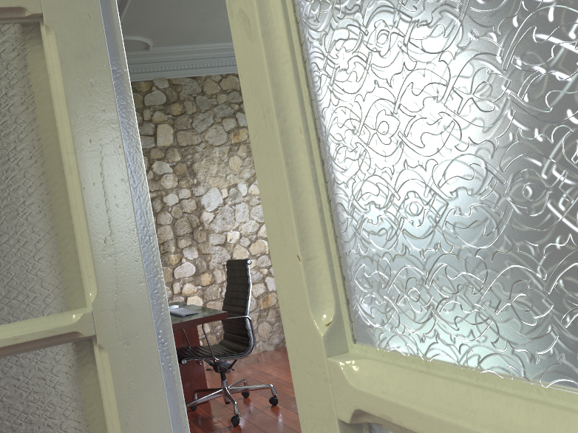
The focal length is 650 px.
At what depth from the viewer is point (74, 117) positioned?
857 millimetres

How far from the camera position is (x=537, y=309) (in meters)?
0.22

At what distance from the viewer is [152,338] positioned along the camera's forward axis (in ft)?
2.88

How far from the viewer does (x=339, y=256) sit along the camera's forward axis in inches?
13.4

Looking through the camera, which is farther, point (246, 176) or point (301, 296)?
point (246, 176)

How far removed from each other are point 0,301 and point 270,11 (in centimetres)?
63

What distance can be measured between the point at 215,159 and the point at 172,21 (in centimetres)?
154

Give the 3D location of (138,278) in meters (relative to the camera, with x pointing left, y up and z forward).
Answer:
(0.20, -0.08, 0.88)

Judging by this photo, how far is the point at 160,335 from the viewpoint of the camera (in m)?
0.90

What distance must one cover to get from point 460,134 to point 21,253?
2.38ft

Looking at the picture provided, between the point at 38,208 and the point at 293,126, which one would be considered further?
the point at 38,208

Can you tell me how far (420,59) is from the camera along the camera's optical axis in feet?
0.83

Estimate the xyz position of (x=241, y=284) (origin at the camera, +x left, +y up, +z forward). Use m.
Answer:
(0.33, -0.48, 4.57)

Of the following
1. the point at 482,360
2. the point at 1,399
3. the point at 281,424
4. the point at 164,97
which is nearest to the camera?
the point at 482,360

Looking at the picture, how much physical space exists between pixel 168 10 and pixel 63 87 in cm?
445

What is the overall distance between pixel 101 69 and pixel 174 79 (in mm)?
5595

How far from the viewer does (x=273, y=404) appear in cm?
451

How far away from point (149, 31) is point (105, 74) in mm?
4839

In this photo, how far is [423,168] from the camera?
10.4 inches

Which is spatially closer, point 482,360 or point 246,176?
point 482,360

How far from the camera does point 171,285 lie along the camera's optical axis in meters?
6.14

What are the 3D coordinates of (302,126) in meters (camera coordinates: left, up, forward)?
(-0.01, 0.05, 0.35)

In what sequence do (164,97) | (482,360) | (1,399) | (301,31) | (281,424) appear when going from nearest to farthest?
(482,360), (301,31), (1,399), (281,424), (164,97)
